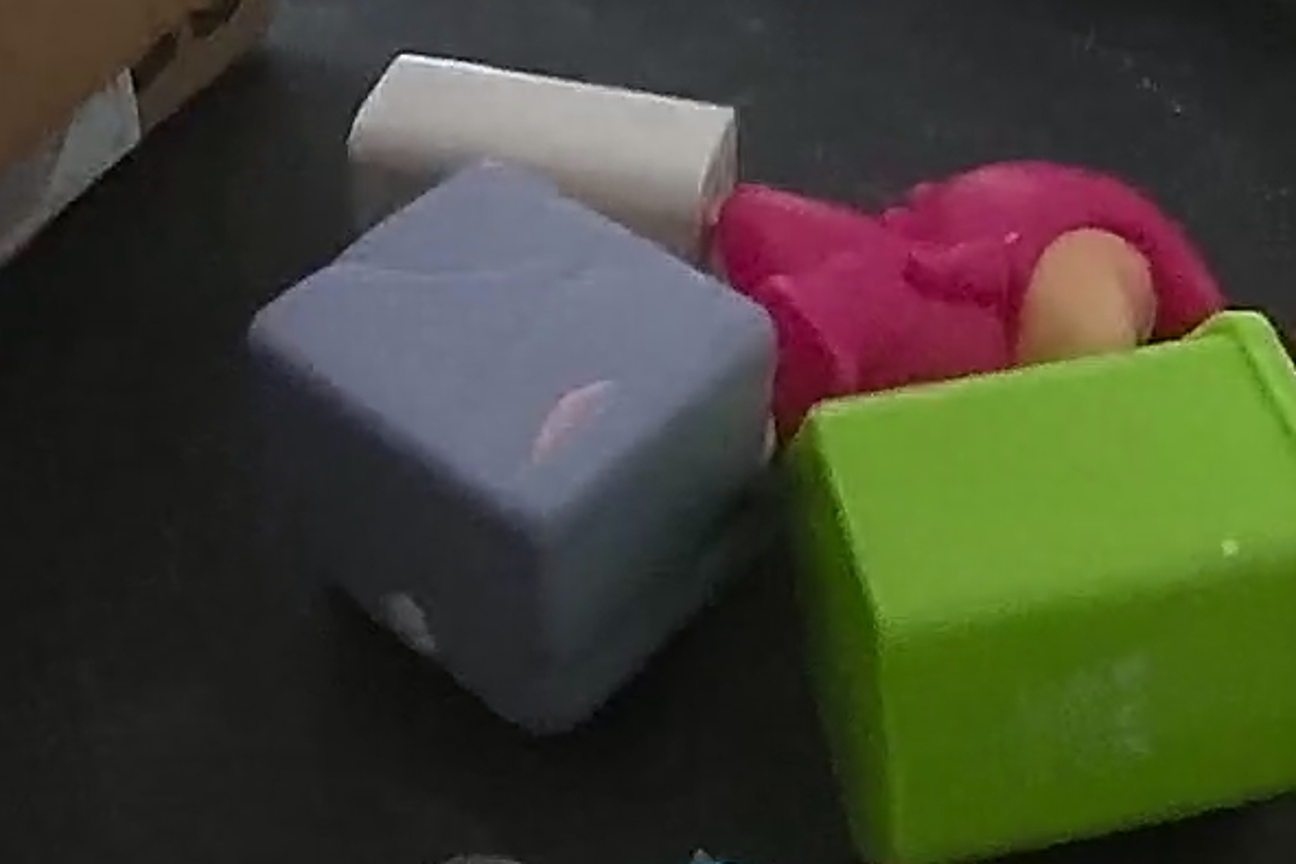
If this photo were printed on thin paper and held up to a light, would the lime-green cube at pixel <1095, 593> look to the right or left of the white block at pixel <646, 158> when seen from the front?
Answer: right
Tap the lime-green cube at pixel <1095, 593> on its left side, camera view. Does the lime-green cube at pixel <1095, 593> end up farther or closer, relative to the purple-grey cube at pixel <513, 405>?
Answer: farther
